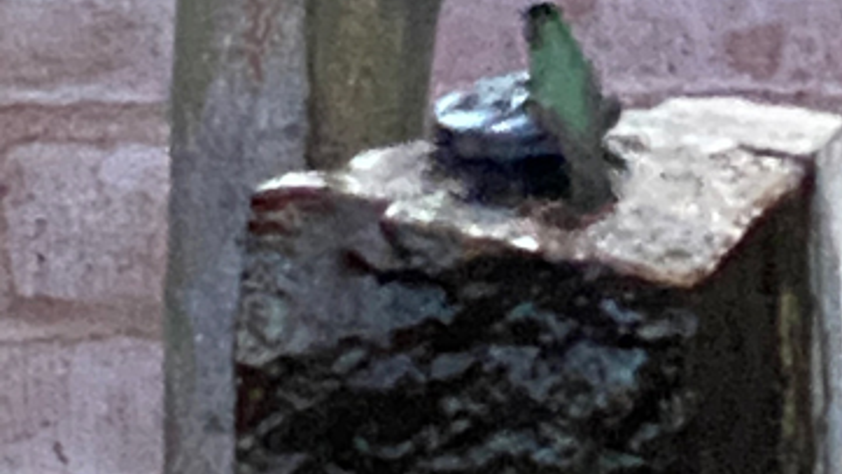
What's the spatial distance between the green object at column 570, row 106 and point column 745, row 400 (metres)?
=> 0.146 m
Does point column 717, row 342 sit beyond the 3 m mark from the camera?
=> no
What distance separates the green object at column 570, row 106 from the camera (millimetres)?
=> 1241 mm
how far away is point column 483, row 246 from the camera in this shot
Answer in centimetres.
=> 120.9 cm
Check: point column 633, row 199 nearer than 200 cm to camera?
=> yes
